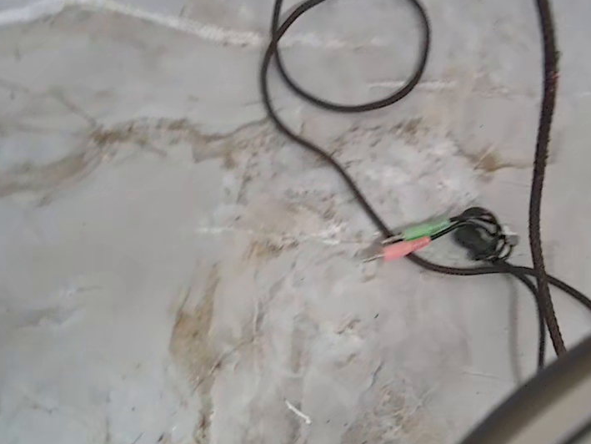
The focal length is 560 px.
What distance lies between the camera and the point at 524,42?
0.457 m

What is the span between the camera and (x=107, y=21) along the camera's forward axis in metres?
0.400

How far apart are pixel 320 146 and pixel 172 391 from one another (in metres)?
0.177

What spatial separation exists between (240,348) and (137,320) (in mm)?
58

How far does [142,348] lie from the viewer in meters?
0.311

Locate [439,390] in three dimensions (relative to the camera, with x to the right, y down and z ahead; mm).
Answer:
(88, 97, 324)

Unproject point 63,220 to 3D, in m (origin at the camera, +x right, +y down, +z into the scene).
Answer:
(-0.131, 0.003, 0.337)

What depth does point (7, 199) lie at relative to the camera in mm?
337

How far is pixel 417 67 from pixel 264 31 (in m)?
0.112

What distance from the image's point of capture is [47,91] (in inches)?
14.62

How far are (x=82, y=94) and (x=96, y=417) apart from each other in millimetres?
187

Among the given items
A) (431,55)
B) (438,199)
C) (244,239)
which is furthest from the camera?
(431,55)

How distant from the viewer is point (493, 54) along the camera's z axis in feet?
1.461

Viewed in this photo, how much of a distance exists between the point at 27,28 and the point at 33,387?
21.4 centimetres

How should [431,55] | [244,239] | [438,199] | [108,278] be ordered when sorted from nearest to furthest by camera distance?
1. [108,278]
2. [244,239]
3. [438,199]
4. [431,55]

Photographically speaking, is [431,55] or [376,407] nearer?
[376,407]

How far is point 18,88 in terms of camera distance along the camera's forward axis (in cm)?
36.9

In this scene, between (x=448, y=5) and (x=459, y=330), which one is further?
(x=448, y=5)

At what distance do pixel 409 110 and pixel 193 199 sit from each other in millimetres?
165

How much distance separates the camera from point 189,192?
356 mm

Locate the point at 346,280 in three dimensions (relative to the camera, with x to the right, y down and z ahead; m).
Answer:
(0.033, 0.036, 0.346)

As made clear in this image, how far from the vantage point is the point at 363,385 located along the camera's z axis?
31.9 centimetres
